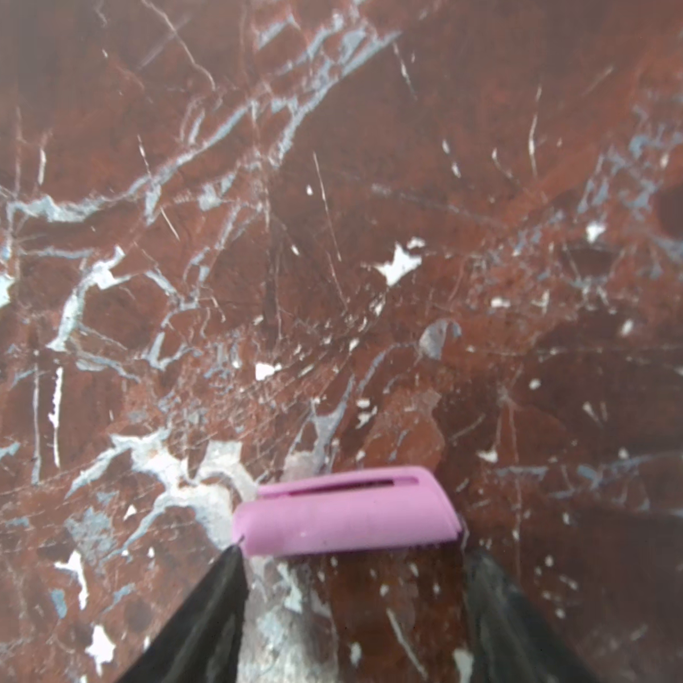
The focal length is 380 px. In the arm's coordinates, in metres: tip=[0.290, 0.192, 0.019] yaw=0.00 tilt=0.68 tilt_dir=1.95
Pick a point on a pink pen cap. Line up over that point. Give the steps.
Pink pen cap: at (345, 511)
Spot straight below the gripper: (352, 555)
Error right in the image ≈ -0.001 m
Error up in the image ≈ 0.011 m
Image right, in the arm's axes = (cos(yaw), sin(yaw)) = (cos(0.00), sin(0.00)) = (1.000, 0.000)
Image up, in the arm's axes = (-sin(yaw), cos(yaw)) = (0.000, 1.000)
Move = error right × image right + error up × image up = -0.001 × (1.000, 0.000) + 0.011 × (0.000, 1.000) = (-0.001, 0.011) m
Target = tip + move = (0.290, 0.192) + (-0.001, 0.011) = (0.289, 0.203) m
Length of the move = √((-0.001)² + 0.011²) = 0.011 m
Lined up to begin with (within 0.02 m)? 0.011 < 0.02, so yes
